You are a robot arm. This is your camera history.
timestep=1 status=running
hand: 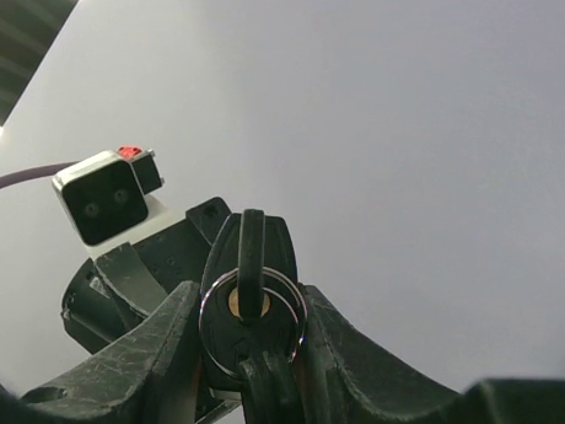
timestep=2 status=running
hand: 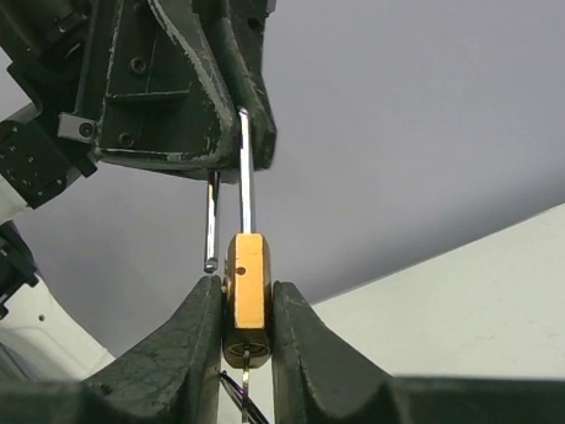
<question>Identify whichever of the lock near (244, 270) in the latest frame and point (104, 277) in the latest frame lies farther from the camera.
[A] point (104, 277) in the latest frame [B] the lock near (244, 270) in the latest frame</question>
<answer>[A]</answer>
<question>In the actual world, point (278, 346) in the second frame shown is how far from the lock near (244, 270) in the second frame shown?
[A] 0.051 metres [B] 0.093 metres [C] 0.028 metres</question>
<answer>[C]</answer>
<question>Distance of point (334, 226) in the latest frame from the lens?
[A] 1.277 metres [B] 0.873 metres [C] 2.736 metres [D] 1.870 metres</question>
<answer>[B]</answer>
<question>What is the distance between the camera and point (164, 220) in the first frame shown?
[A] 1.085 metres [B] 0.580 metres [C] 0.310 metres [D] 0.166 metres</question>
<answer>[C]</answer>
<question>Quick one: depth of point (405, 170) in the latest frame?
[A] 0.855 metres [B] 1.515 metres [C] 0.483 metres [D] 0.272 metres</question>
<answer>[A]</answer>
